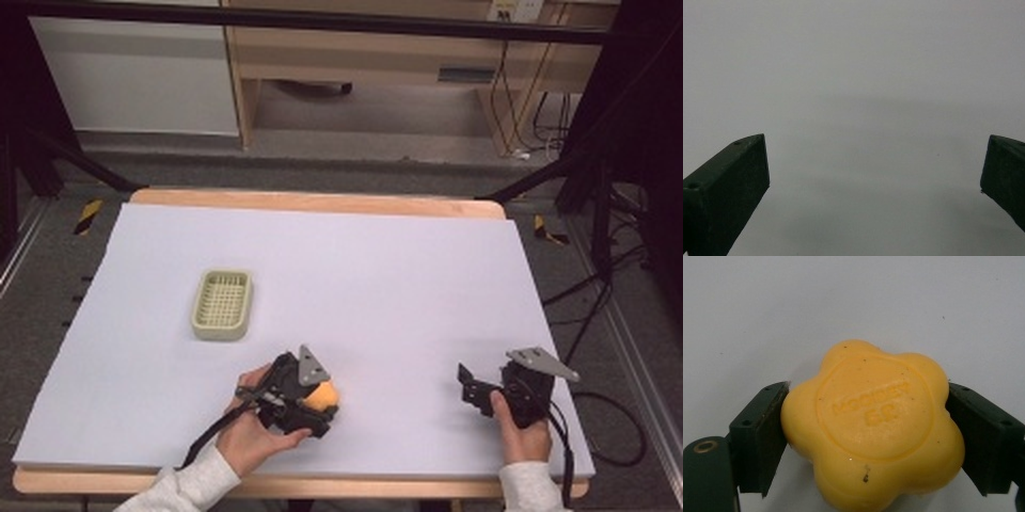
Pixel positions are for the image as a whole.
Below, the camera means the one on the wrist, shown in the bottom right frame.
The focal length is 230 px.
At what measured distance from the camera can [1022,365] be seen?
0.128 meters

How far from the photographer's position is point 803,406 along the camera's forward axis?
0.242 feet

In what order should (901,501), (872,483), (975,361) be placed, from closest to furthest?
1. (872,483)
2. (901,501)
3. (975,361)

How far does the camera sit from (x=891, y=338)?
5.28 inches

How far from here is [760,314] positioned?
14.0 cm

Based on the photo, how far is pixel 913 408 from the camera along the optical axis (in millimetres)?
72

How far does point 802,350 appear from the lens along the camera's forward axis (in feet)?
0.430

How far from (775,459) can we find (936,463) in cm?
5.2

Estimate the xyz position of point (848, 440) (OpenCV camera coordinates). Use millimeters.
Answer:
(-2, 17, 68)

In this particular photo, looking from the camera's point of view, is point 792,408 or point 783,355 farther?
point 783,355

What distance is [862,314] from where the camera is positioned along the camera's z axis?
14.0 centimetres

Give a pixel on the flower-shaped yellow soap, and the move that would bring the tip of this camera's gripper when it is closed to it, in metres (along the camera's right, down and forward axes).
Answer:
(874, 427), offset (0.004, 0.005, -0.044)

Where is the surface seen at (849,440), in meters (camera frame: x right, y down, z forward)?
(-0.002, 0.017, 0.068)

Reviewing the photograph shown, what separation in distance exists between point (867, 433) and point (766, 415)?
3.2 centimetres

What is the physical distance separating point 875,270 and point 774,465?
0.134 metres

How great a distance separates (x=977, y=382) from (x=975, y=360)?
0.013 m

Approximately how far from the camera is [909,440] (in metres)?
0.069

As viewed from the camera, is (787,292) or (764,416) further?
(787,292)
